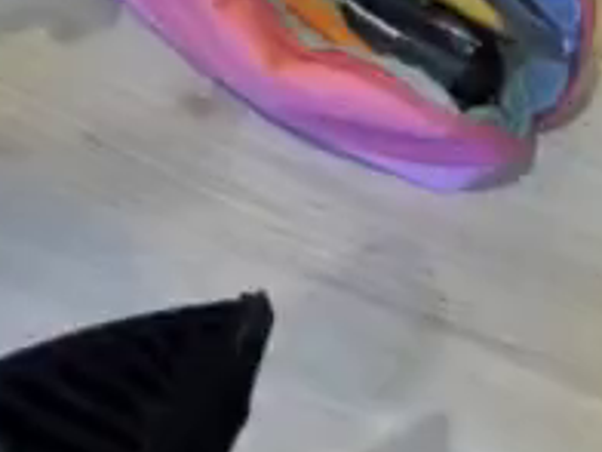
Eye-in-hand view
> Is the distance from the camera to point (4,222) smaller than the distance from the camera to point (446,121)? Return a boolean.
False
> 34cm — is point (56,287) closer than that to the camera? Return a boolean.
False
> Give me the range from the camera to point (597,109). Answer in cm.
The camera's distance to point (597,109) comes out to 47.0cm.
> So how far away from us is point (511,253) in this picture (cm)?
The estimated depth of point (511,253) from the camera is 46.0cm.
